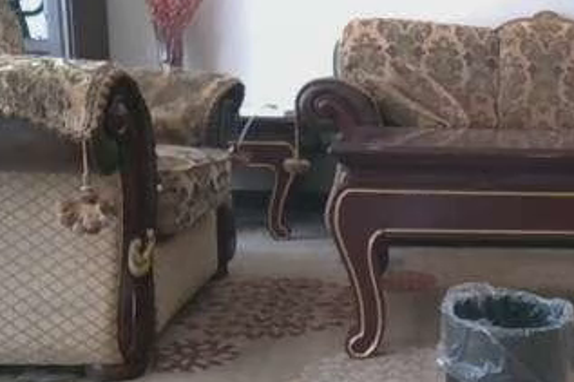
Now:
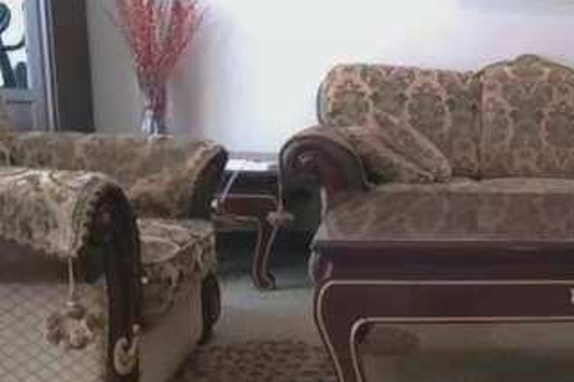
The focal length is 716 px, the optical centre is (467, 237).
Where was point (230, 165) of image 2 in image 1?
[246, 111]
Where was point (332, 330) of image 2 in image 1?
[349, 241]
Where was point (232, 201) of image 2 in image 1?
[248, 148]
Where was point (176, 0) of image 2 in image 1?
out of view
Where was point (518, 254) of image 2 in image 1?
[540, 163]
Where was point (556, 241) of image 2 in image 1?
out of view
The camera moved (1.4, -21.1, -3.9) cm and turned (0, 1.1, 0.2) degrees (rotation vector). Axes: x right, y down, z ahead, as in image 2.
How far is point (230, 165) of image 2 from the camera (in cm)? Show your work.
Match in image 1: (246, 111)
Lens distortion: small
Corrected for the turn = (246, 111) rotated by (0, -1.1, -0.2) degrees = (230, 111)
Shift in y = 111 - 165 = -54 px
Pixels from centre = 111 - 237 = -126 px
Depth = (focal length × move down - pixels from centre × move ahead) / shift = (716 × (-21.1) - (-126) × (-3.9)) / (-54) = (-15107.6 - 491.4) / (-54) = -15599 / (-54) = 288.9 cm
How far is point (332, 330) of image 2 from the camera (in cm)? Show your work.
Match in image 1: (349, 241)
Lens distortion: small
Corrected for the turn = (349, 241) rotated by (0, -1.1, -0.2) degrees = (335, 241)
Shift in y = 241 - 330 = -89 px
Pixels from centre = 241 - 237 = 4 px
Depth = (focal length × move down - pixels from centre × move ahead) / shift = (716 × (-21.1) - 4 × (-3.9)) / (-89) = (-15107.6 - (-15.6)) / (-89) = -15092 / (-89) = 169.6 cm
